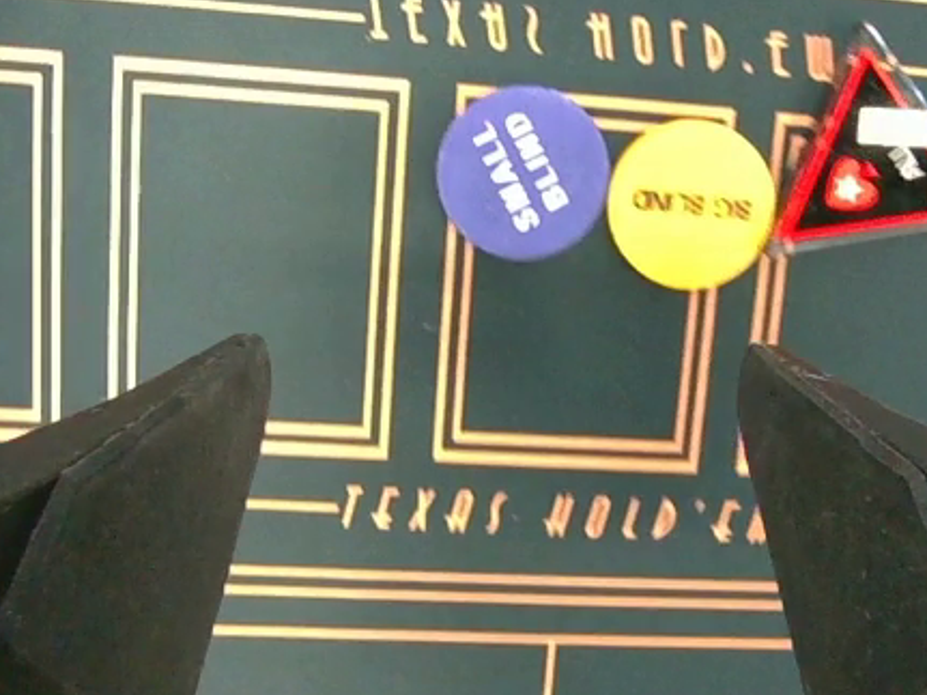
* **distance from the yellow big-blind disc @ <691, 203> to the red triangular marker @ <874, 155>:** 5 centimeters
* **the blue small-blind disc @ <521, 171> breadth:** 5 centimeters
* **grip width for the yellow big-blind disc @ <691, 203>:** 5 centimeters
* **the yellow big-blind disc @ <691, 203> depth estimate:** 24 centimeters
